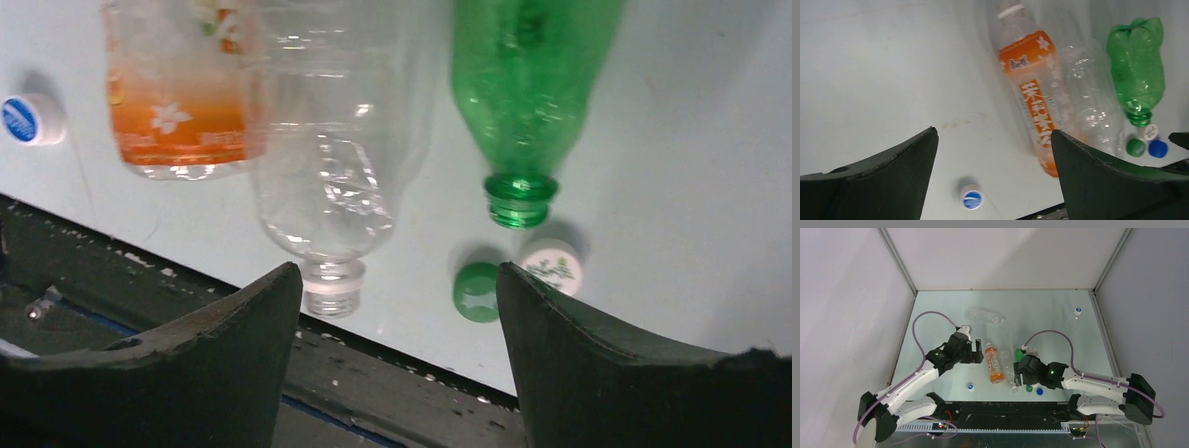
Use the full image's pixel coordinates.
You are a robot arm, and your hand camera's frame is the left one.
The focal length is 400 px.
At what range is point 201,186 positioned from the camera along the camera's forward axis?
0.233m

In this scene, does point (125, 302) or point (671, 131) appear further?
point (125, 302)

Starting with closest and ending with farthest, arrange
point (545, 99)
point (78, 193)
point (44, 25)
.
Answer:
1. point (545, 99)
2. point (44, 25)
3. point (78, 193)

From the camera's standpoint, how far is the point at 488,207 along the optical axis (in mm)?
200

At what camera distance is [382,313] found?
9.12 inches

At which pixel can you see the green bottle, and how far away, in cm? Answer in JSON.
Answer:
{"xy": [523, 84], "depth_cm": 15.0}

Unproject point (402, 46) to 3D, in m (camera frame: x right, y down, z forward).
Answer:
(0.002, -0.082, 0.185)

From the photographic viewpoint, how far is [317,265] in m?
0.184

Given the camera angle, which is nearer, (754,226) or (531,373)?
(531,373)

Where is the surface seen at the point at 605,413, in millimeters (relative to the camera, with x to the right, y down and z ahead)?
(36, 33, 69)

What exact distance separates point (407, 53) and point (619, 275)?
148mm

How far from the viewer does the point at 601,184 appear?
0.607ft

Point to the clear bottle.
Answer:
(323, 168)

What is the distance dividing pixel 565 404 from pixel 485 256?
12.4 cm

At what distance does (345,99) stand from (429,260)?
3.67 inches

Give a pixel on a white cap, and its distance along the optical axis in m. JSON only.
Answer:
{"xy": [551, 265], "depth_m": 0.191}

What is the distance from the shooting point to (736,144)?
169 mm

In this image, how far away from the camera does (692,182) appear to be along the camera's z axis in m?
0.176

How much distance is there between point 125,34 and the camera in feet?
0.488

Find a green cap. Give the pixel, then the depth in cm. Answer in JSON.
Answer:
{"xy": [478, 290], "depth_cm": 20.2}

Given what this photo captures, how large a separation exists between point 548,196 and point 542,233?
0.109ft
